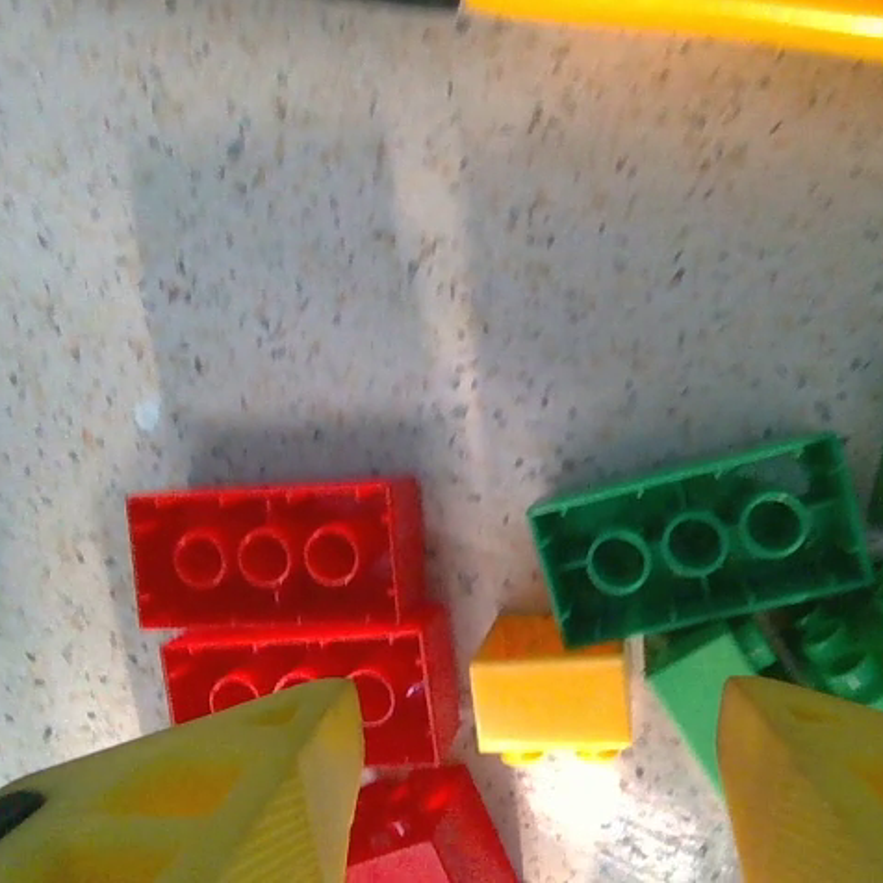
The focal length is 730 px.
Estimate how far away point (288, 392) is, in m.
0.181
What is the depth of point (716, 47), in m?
0.160
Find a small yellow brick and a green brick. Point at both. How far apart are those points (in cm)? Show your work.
Small yellow brick: pixel (553, 685), depth ≈ 14.5 cm
Green brick: pixel (702, 538), depth ≈ 15.0 cm
Gap in the image plane ≈ 4.2 cm
Depth gap = 15.0 - 14.5 = 0.5 cm
Straight-line distance = √(gap in the image plane² + depth gap²) = √(4.2² + 0.5²) = 4.2 cm
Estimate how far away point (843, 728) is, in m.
0.074
